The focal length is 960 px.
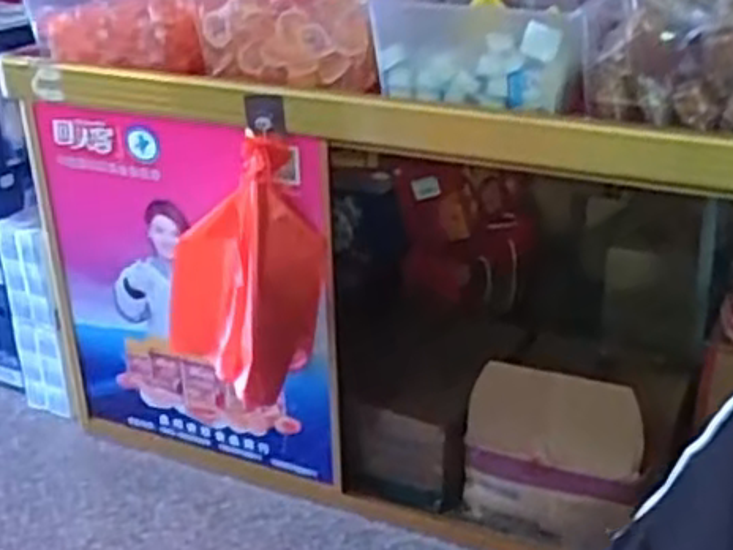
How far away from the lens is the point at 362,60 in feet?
4.780

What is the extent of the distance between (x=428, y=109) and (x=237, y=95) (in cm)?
31.9

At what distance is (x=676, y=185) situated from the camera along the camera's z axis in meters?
1.323

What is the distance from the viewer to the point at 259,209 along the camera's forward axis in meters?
1.419

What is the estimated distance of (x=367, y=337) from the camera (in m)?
2.098

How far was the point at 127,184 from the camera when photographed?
5.347 feet

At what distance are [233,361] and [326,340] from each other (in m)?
0.212

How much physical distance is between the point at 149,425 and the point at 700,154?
1156 millimetres

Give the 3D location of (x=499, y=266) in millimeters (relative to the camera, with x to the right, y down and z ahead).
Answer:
(315, -21, 2263)

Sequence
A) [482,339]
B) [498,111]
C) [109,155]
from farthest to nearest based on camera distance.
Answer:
[482,339] → [109,155] → [498,111]

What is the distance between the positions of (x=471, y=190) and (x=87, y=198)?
36.37 inches

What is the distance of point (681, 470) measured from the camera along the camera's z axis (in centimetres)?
32.8

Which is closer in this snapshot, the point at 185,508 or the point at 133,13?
the point at 133,13

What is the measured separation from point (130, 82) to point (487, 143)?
1.931ft

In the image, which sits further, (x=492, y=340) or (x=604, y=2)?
(x=492, y=340)

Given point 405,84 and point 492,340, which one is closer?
point 405,84

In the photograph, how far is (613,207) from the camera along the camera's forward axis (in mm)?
2653

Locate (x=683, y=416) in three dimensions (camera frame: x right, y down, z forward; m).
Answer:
(0.574, 0.256, 1.728)

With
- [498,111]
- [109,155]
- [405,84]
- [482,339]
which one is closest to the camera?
[498,111]

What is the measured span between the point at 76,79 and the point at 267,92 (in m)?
0.372

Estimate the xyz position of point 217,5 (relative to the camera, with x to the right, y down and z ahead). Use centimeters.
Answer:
(-24.0, -43.3, 154.6)

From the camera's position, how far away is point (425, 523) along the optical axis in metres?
1.665

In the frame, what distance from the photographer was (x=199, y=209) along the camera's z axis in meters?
1.603
